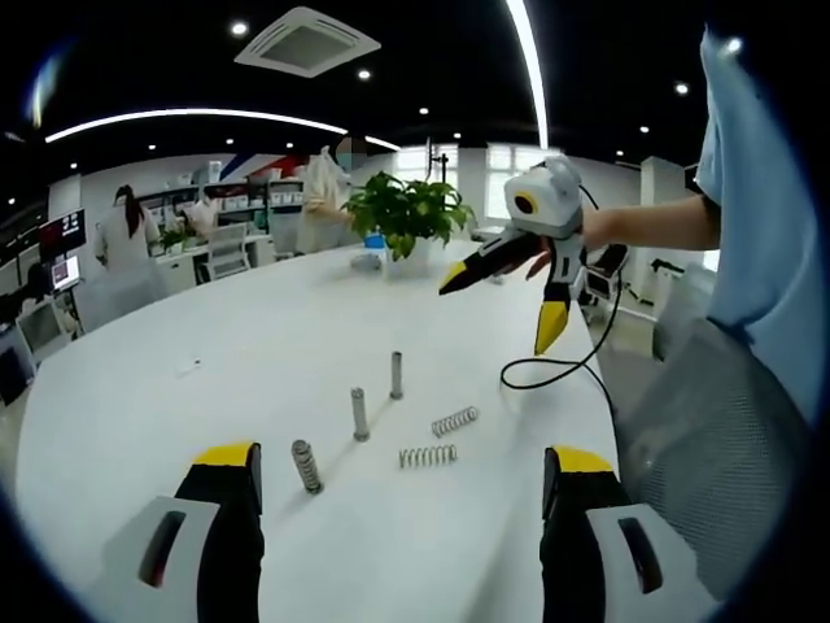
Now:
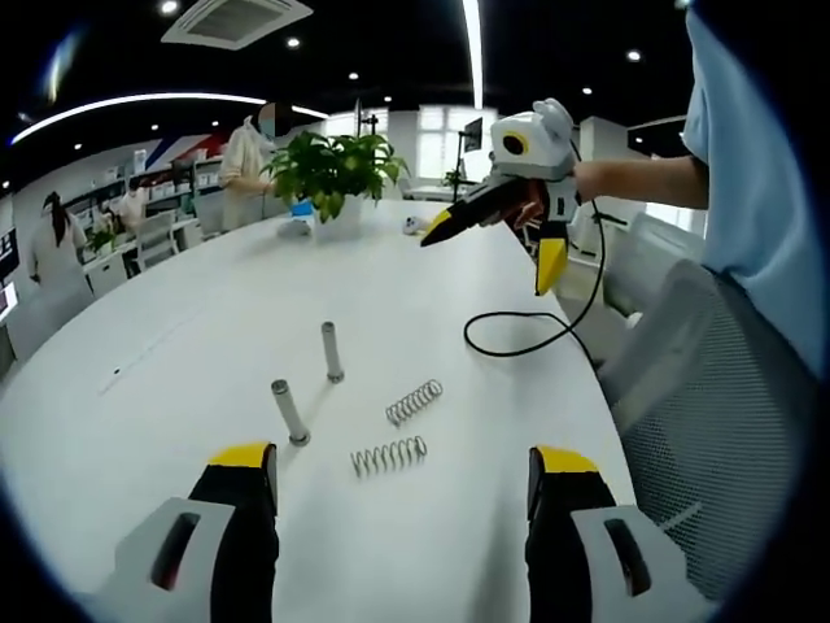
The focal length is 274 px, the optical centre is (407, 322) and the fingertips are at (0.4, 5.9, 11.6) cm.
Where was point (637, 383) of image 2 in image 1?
[646, 429]
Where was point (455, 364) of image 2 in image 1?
[492, 397]
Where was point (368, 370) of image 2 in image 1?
[423, 393]
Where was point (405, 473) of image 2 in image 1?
[439, 471]
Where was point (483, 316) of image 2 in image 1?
[521, 361]
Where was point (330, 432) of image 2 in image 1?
[385, 435]
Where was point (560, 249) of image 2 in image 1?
[561, 312]
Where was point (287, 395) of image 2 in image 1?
[361, 400]
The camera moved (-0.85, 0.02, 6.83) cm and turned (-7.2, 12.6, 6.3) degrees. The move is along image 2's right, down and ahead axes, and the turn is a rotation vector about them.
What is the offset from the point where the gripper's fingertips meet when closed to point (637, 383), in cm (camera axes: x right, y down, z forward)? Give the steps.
In image 1: (646, 429)
Lens distortion: too large to triangulate
Depth by eye ~ 20.0 cm
Right of the camera ~ 23.3 cm
Down from the camera ~ 6.2 cm
Offset = (right, down, depth) - fingertips = (23.3, 6.2, 20.0) - (0.4, 5.9, 11.6) = (22.9, 0.3, 8.4) cm
Is that point where the fingertips would close? no
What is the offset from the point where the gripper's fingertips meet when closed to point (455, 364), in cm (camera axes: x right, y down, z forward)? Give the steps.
In image 1: (492, 397)
Lens distortion: too large to triangulate
Depth by eye ~ 27.1 cm
Right of the camera ~ 4.9 cm
Down from the camera ~ 4.2 cm
Offset = (right, down, depth) - fingertips = (4.9, 4.2, 27.1) - (0.4, 5.9, 11.6) = (4.5, -1.7, 15.5) cm
Is that point where the fingertips would close? no
